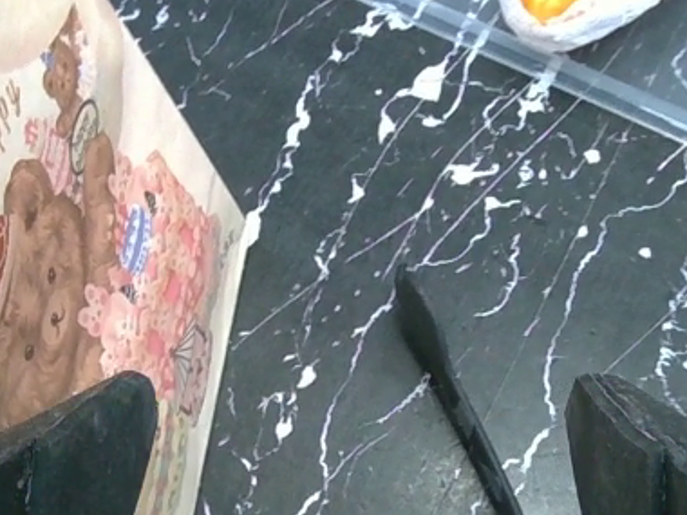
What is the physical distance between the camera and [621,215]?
1.057 ft

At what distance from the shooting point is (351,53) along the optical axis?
368mm

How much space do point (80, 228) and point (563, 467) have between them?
0.631ft

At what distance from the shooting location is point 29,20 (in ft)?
0.556

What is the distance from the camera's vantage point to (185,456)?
11.15 inches

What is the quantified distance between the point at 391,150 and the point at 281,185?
5.0 centimetres

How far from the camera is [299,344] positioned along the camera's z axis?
31.8 cm

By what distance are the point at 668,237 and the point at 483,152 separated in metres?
0.086

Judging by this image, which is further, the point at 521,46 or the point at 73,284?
the point at 521,46

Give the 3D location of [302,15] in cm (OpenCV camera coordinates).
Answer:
(-1.8, -11.4, 37.9)

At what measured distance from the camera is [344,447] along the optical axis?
0.983ft

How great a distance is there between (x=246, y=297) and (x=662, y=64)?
0.211m

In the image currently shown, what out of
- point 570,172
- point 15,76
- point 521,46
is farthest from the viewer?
point 521,46

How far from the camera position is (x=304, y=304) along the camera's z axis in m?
0.324

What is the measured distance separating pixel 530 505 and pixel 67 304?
18.2 centimetres

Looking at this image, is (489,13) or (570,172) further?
(489,13)

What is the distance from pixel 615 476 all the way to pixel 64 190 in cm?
13.7

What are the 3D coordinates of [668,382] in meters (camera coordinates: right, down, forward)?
(0.126, 0.048, 0.293)

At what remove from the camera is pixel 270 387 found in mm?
312

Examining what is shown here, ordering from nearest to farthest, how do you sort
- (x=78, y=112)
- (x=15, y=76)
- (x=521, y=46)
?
(x=15, y=76)
(x=78, y=112)
(x=521, y=46)

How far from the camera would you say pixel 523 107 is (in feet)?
1.138

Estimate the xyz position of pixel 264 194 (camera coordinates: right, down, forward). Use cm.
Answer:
(-3.3, -2.7, 34.5)

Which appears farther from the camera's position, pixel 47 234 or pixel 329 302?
pixel 329 302
